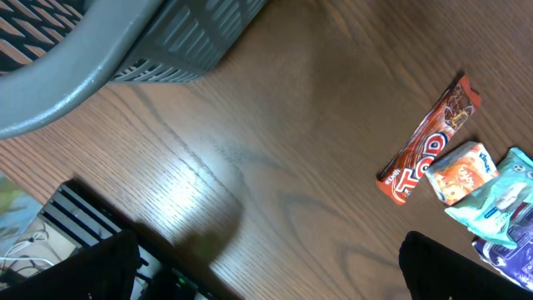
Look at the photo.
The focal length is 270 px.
Query: How far must the arm move sideways so the gripper is aligned with the teal packet? A rough figure will do.
Result: Right: 27 cm.
Query: How far does the teal packet lie from the point of view of this shot? A rough figure will do.
Result: 34 cm.
